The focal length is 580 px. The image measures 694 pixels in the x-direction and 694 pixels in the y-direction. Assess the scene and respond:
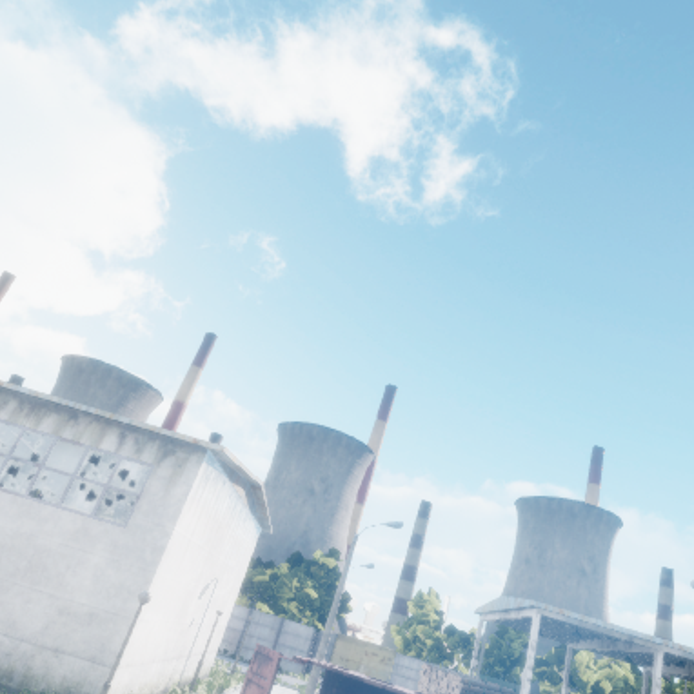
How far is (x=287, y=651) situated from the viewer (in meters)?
45.8

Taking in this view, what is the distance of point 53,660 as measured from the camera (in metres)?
16.5

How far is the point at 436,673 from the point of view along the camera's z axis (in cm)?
3195

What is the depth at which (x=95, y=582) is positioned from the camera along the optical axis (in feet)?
57.4

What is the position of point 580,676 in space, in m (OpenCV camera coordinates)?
(24.36, 34.42, 56.87)

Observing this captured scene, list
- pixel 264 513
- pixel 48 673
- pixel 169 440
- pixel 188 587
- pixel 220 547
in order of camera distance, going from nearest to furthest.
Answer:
pixel 48 673 < pixel 169 440 < pixel 188 587 < pixel 220 547 < pixel 264 513

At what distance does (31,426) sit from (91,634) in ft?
22.8

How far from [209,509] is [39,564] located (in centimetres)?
570

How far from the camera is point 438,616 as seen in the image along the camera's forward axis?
203 ft

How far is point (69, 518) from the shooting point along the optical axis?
18.3 meters

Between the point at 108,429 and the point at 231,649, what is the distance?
33876 mm

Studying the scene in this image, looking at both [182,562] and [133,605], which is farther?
[182,562]

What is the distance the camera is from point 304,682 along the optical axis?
4278 cm

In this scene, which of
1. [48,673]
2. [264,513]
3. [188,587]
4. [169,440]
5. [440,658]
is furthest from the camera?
[440,658]

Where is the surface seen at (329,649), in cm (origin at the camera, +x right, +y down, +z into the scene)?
(-141, 2865, 5341)

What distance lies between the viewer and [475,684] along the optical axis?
102 ft

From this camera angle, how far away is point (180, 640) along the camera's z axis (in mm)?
22763

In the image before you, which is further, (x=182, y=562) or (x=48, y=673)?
(x=182, y=562)

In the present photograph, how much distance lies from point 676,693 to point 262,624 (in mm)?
41690

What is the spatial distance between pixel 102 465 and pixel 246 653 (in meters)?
23.8

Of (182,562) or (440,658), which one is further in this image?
(440,658)

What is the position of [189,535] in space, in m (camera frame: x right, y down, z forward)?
(-5.27, 6.54, 20.02)

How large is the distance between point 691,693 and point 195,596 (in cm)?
5717
